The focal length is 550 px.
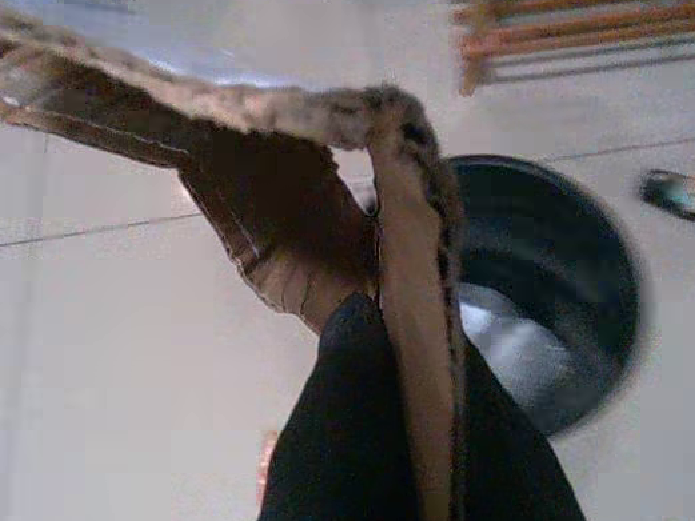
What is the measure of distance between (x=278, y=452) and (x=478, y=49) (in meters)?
0.756

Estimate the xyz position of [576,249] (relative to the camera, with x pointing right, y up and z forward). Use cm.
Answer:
(20.9, 1.0, 49.2)

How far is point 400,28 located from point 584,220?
0.521 metres

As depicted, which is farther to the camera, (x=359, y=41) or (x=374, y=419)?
(x=359, y=41)

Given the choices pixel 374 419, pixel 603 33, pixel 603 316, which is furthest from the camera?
pixel 603 33

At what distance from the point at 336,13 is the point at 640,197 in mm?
535

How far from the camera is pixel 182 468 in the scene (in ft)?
2.136

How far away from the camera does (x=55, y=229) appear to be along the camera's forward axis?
80.1 cm

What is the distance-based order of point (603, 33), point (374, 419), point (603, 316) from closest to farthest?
1. point (374, 419)
2. point (603, 316)
3. point (603, 33)

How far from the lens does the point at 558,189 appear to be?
1.505 ft

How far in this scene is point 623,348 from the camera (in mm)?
416

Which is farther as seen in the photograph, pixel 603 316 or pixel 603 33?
pixel 603 33

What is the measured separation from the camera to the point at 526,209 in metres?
0.511

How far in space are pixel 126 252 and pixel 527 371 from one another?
0.563 m

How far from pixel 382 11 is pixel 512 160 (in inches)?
20.12

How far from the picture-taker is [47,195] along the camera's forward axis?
82.3cm

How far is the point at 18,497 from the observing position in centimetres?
67.0

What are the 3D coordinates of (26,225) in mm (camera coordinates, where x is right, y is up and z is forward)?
(-486, 52, 810)

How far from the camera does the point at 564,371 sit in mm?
555

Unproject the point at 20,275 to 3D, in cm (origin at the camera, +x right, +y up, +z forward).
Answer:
(-47.9, -2.2, 78.3)

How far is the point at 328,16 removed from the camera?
87.3cm

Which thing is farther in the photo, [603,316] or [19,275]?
[19,275]

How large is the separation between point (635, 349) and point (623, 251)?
0.261ft
